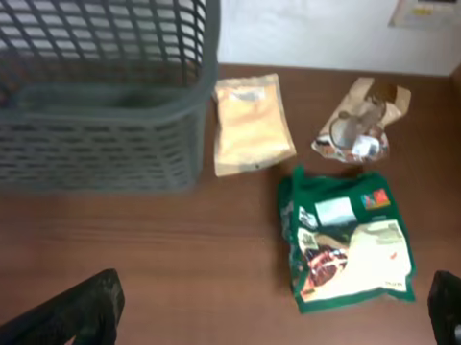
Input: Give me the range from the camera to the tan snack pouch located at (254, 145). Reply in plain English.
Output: The image puts the tan snack pouch located at (254, 145) at a depth of 23.9 in.
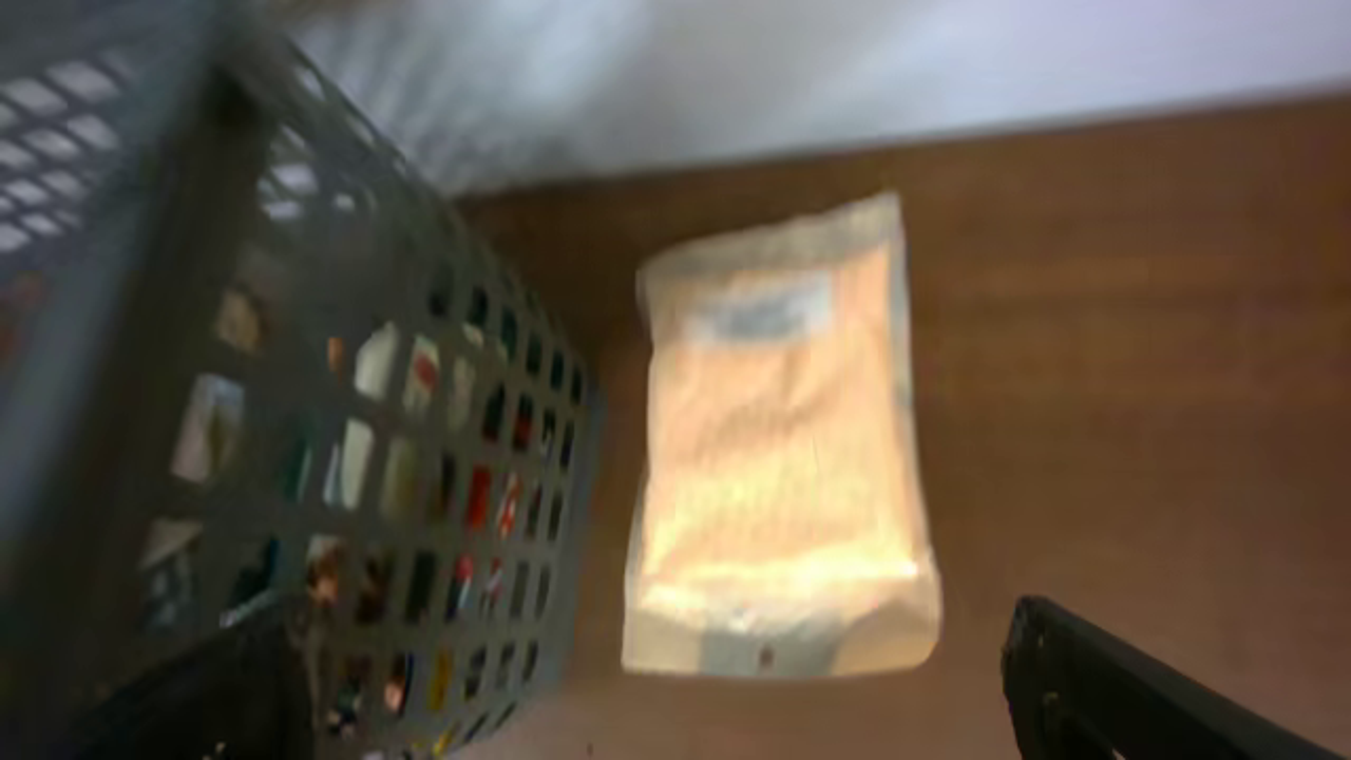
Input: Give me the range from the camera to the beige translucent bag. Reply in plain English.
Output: The image puts the beige translucent bag at a depth of 12.7 in.
